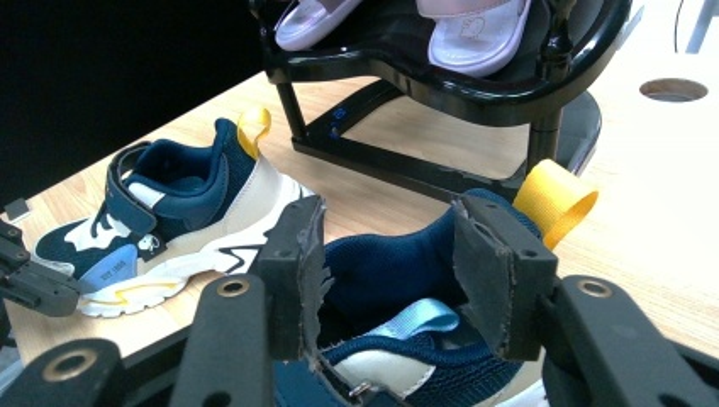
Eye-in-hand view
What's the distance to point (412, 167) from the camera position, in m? 0.316 m, roughly.
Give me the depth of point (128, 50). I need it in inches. 27.3 in, roughly.
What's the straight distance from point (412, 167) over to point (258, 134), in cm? Somewhere around 13.3 cm.
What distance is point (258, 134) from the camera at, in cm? About 24.9 cm.
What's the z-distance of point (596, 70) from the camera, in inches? That's 7.5 in.
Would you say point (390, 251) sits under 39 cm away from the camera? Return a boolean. True
